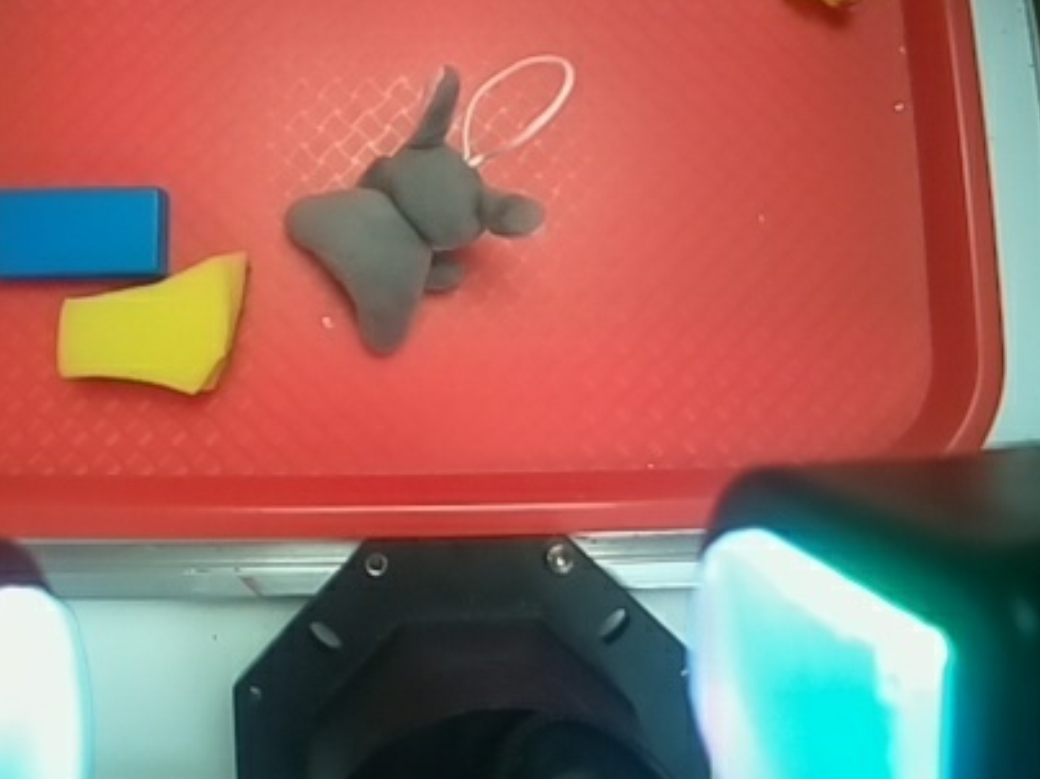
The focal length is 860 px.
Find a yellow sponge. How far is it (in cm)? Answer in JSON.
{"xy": [150, 323], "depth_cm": 26.0}
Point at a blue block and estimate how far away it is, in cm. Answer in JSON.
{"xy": [73, 233], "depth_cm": 27.6}
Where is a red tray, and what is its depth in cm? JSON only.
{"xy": [390, 465], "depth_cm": 28.4}
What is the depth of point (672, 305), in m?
0.290
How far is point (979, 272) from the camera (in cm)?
28.2
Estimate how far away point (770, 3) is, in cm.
30.1
